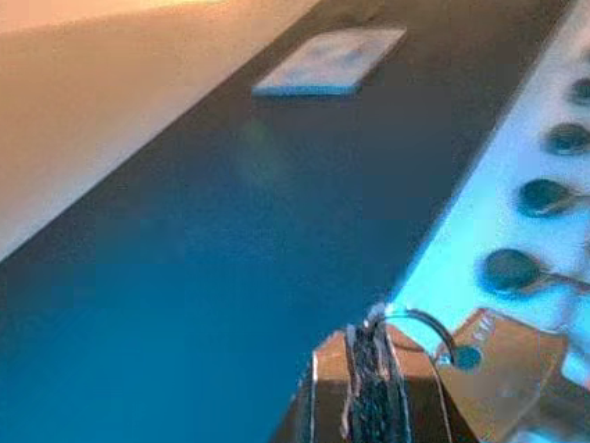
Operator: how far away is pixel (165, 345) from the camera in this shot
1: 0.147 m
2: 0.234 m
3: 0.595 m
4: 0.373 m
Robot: 2
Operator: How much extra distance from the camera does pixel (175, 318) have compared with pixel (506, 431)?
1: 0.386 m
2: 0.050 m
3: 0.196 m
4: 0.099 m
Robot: 4
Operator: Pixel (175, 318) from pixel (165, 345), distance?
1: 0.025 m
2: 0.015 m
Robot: 2
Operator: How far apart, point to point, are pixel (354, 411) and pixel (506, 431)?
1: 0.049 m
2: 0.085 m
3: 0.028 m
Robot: 2
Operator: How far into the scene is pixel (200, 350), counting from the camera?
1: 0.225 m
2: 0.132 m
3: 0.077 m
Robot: 1
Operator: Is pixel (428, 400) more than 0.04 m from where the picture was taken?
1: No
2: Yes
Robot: 2
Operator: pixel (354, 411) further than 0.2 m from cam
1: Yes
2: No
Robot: 2
